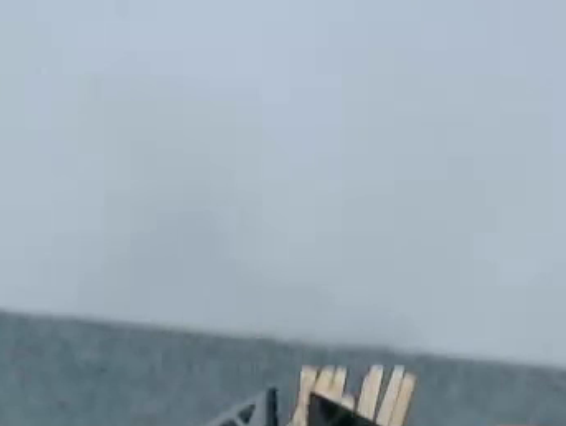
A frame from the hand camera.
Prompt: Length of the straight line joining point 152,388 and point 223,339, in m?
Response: 0.076

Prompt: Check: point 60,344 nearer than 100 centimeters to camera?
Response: yes

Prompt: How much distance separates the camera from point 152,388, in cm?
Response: 50.6

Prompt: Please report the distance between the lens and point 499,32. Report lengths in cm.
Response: 44.7

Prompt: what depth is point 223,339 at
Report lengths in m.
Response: 0.563

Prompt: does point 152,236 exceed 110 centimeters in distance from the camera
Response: no

